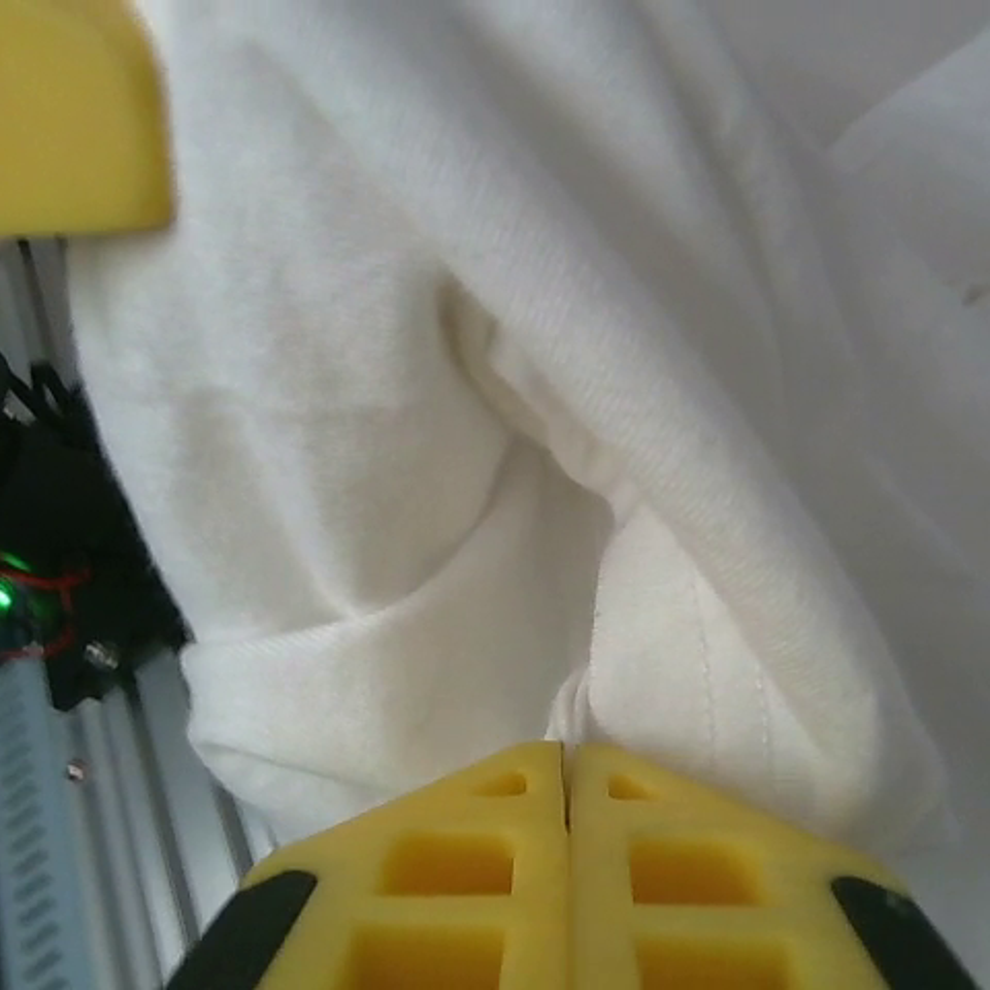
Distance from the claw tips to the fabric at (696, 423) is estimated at 1.8in.
